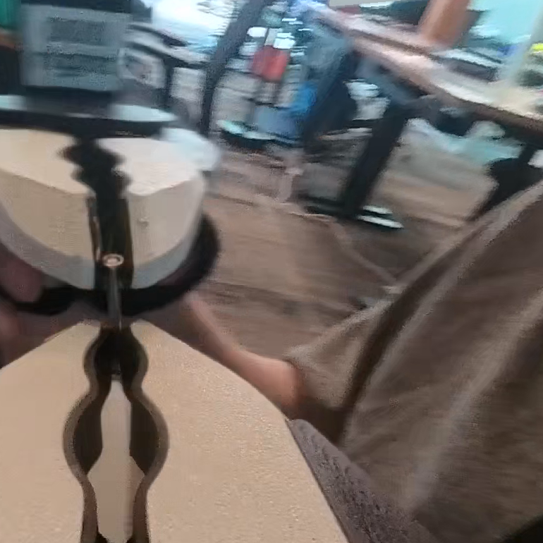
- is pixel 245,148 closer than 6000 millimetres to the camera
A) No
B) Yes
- B)
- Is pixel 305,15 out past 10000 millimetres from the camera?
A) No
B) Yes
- A)
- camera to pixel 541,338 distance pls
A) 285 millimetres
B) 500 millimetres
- A)
